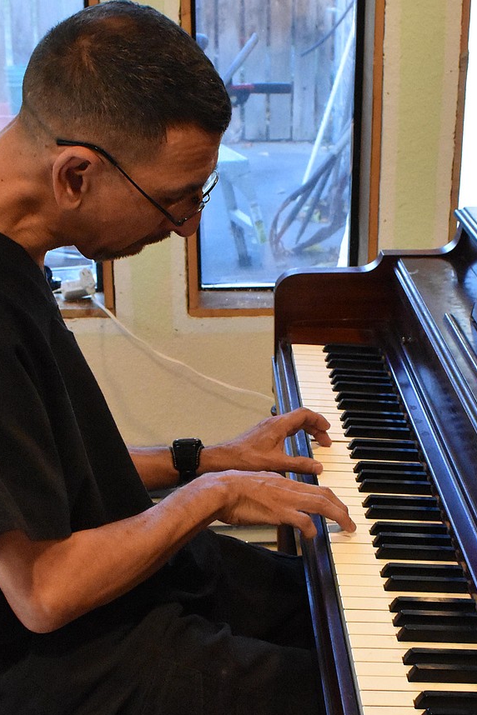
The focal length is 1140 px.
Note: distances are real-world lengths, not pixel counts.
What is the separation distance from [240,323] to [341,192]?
500 mm

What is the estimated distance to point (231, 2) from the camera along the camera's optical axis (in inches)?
122

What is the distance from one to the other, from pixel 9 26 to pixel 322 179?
929 millimetres

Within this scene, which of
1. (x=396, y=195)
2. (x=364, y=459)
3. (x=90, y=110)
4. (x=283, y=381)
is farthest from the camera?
(x=396, y=195)

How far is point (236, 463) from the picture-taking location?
71.7 inches

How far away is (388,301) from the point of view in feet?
7.41

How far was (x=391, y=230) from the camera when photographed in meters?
3.07

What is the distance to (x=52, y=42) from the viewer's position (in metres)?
1.38

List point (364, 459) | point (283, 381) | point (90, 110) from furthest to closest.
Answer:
point (283, 381), point (364, 459), point (90, 110)

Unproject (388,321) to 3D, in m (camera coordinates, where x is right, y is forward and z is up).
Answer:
(0.29, 2.25, 0.07)

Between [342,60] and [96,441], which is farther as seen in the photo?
[342,60]

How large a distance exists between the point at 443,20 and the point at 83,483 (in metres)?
1.93

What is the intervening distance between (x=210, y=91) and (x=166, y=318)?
1753 mm

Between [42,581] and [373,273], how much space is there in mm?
1154

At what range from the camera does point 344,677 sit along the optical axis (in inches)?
52.2

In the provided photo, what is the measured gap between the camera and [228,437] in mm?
3238

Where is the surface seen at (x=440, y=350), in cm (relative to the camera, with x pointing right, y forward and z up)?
(32, 183, 1)

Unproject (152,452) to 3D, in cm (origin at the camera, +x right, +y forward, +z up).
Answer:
(-15, 194, -16)

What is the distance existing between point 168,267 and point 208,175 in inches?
64.2

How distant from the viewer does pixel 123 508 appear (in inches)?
63.4

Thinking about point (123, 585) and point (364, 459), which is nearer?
point (123, 585)

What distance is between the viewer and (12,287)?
1.35 m

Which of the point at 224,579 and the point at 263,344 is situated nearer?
the point at 224,579
